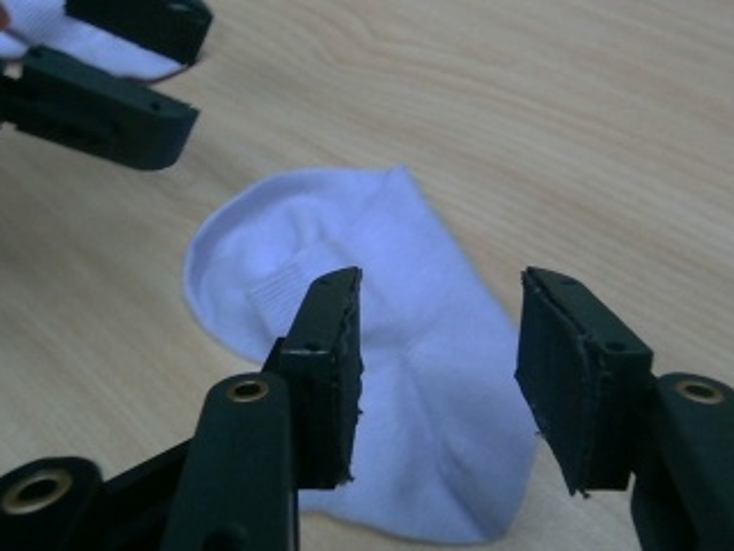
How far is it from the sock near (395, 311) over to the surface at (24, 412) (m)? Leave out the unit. 0.120
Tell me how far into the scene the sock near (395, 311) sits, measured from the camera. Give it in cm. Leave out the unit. 16.2
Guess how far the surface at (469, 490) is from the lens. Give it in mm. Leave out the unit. 132
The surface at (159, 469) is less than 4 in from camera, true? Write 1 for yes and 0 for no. 1
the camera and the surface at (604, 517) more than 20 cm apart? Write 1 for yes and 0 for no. 0
